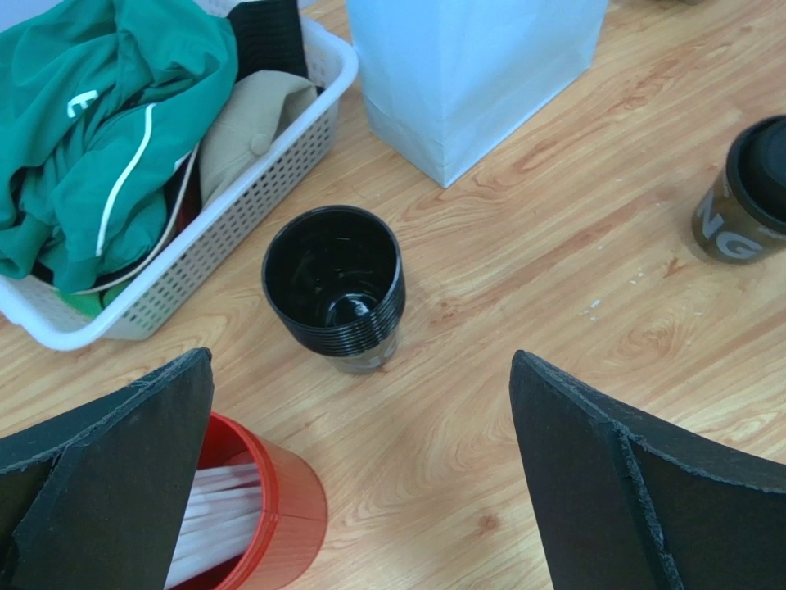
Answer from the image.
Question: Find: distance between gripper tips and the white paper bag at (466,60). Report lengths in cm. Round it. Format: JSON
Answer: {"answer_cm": 32}

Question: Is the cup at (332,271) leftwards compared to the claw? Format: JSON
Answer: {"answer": true}

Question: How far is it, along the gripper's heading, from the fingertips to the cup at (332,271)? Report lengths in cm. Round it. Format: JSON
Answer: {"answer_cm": 19}

